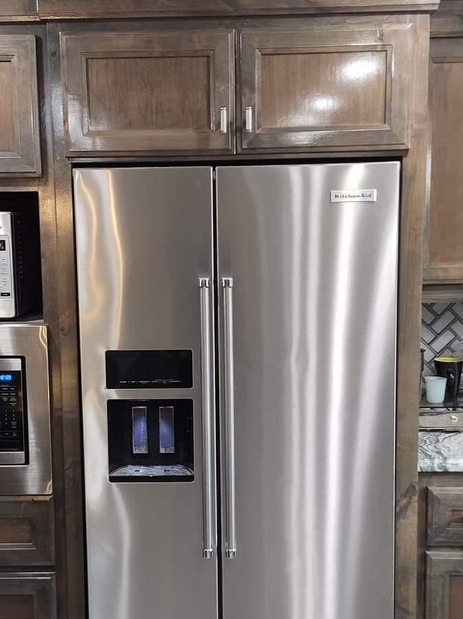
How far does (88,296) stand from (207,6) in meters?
0.87

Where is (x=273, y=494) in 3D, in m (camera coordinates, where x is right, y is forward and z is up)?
(0.12, 2.40, -0.55)

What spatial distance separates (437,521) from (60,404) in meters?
1.22

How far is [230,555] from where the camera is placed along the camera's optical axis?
2.41m

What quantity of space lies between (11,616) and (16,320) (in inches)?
36.5

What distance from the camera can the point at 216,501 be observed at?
2.40 m

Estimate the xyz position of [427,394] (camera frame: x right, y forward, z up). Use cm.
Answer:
(70, 295, -30)

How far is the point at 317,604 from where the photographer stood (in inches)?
95.7

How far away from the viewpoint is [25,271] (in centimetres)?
252

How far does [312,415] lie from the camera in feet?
7.82

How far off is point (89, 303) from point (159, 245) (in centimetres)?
26

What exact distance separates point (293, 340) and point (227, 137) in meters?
0.60

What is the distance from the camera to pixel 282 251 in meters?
2.34

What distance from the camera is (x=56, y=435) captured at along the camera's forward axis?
2.45m

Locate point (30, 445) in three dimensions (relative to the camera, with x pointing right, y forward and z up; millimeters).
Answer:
(-604, 2425, -410)

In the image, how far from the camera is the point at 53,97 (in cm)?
236

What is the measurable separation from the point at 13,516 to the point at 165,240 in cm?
97

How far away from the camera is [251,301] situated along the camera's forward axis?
236cm
